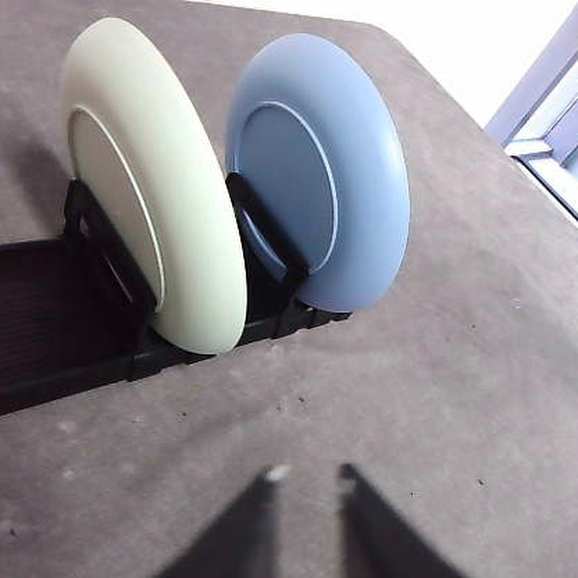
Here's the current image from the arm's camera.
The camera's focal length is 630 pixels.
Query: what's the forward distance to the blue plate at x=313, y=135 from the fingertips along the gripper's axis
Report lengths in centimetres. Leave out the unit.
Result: 31
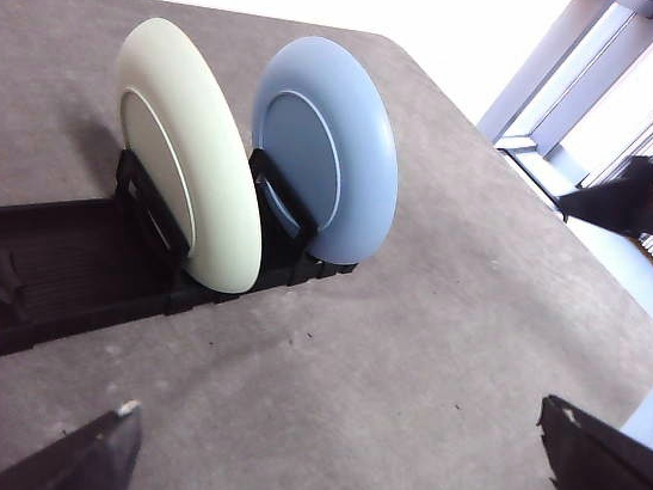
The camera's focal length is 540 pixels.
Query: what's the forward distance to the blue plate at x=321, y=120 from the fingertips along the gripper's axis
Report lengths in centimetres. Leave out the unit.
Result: 34
